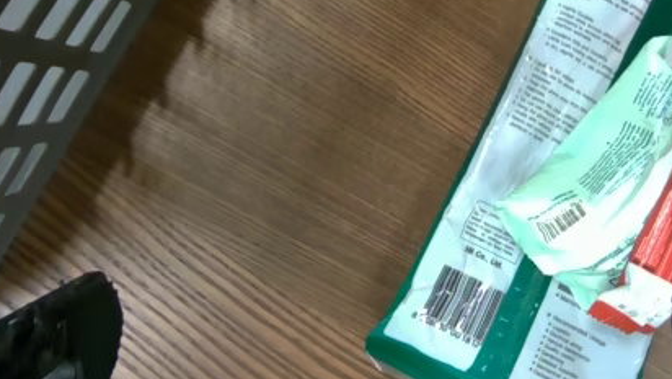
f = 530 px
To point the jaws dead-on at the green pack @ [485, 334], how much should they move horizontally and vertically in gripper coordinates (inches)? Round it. right: 2, down: 6
